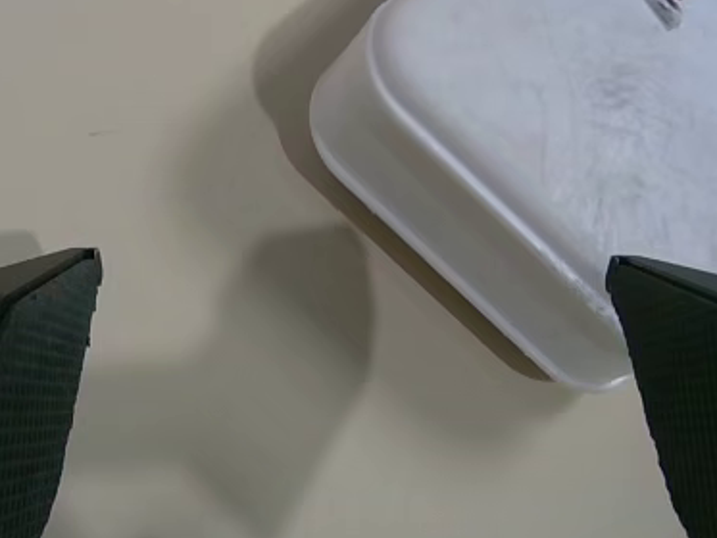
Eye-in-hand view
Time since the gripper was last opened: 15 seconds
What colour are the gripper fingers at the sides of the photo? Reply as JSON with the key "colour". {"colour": "black"}
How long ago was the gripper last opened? The gripper was last opened 15 seconds ago.
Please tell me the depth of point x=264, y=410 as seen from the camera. 0.123 m
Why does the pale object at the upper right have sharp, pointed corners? It doesn't have sharp corners; the ones in view are smoothly rounded.
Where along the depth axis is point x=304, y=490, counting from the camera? 0.122 m
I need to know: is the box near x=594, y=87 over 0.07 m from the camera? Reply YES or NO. YES
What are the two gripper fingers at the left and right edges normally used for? They are used for grasping and holding objects.
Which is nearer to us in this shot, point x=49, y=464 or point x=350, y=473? point x=49, y=464
